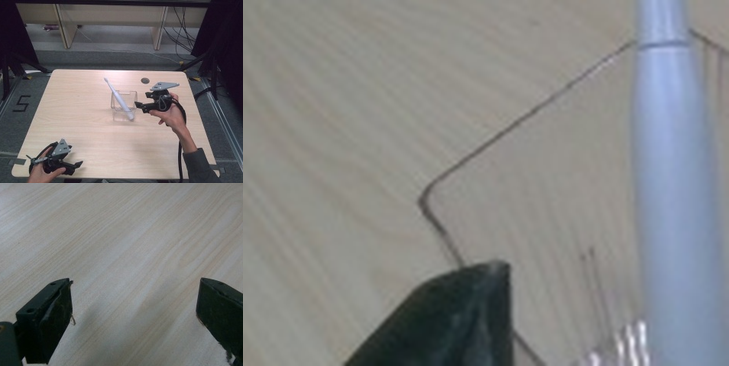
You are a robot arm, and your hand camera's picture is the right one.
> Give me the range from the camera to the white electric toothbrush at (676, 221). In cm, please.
approx. 21.0 centimetres
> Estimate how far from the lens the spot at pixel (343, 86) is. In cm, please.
approx. 43.9 centimetres
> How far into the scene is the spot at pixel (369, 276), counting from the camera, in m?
approx. 0.342 metres
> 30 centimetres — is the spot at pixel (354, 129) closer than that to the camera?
no
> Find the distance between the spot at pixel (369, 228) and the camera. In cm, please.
approx. 36.1 centimetres
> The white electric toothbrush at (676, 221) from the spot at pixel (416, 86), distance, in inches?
approx. 9.4 inches
